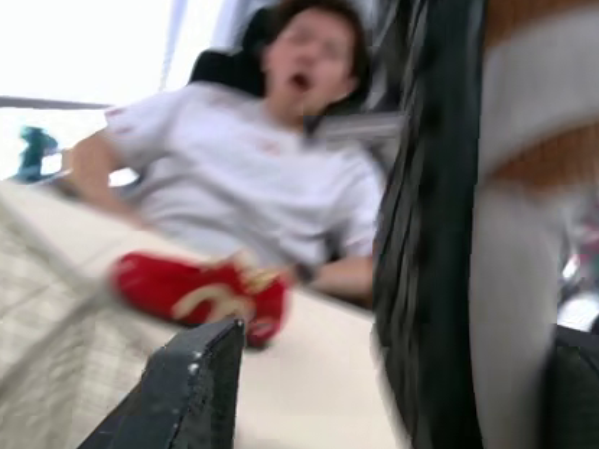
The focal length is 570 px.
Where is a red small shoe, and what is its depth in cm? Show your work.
Position in the image: (189, 293)
Endpoints: (117, 261), (285, 314)
Apparent span = √((285 − 117)² + (314 − 261)²) = 176 px
Physical span ≈ 16.6 cm
Depth = focal length × physical span / apparent span = 570 × 16.6 / 176 = 53.8 cm
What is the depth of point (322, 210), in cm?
105.1
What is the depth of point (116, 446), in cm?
6.3
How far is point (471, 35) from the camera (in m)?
0.077
